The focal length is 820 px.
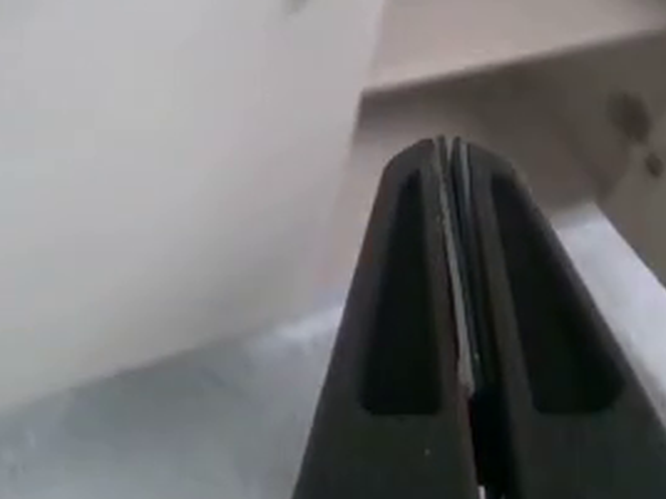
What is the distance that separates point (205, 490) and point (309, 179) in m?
0.375

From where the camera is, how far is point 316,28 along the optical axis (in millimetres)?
437

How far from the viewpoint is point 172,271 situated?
59.5cm

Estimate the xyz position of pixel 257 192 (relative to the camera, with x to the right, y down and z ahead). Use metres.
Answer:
(-0.050, -0.039, 0.550)

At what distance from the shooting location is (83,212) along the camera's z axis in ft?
1.625

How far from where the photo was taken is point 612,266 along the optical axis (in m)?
0.966

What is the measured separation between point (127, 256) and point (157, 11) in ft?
0.703

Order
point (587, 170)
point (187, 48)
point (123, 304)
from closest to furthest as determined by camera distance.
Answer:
point (187, 48)
point (123, 304)
point (587, 170)

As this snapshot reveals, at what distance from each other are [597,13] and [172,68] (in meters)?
0.347

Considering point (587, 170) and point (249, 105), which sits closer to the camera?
point (249, 105)

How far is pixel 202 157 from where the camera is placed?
49.5 centimetres

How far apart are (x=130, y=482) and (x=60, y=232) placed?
0.360m

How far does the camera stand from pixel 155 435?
0.805 m

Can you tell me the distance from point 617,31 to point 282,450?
0.509 m

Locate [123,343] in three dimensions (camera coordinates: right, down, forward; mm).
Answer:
(-165, 74, 660)

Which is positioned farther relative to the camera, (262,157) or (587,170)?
(587,170)

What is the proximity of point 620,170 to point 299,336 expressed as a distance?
14.93 inches

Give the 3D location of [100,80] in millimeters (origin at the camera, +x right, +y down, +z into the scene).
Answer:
(-115, -85, 409)

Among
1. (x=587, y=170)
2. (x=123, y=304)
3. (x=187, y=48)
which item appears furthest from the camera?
(x=587, y=170)

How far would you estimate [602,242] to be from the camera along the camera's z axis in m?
0.978

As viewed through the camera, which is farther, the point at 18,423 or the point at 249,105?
the point at 18,423

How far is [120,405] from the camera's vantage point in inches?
32.00

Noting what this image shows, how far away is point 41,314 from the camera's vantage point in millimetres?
577
